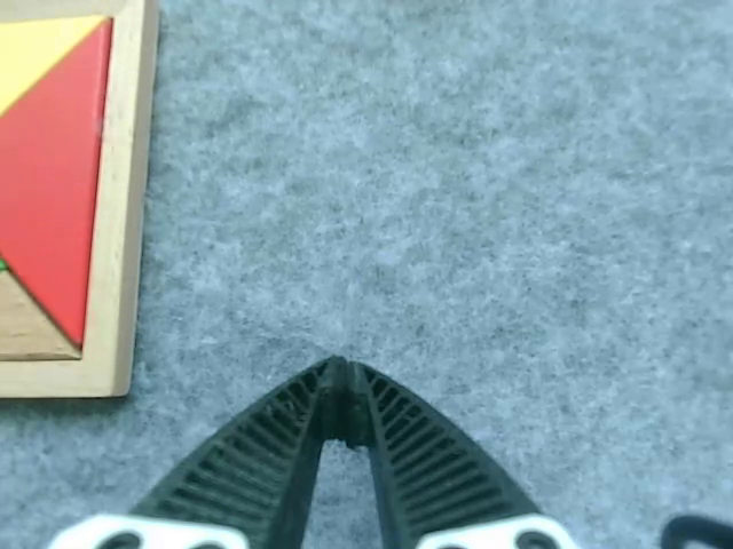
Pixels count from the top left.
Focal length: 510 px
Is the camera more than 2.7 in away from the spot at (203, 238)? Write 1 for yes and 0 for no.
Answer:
1
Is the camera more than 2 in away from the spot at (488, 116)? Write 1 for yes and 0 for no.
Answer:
1
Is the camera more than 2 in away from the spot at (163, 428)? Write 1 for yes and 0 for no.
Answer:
1
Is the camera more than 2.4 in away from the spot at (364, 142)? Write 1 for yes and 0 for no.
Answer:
1
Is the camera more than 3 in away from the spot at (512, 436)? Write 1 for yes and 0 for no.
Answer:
1
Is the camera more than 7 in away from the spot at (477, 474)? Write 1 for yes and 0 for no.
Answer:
0
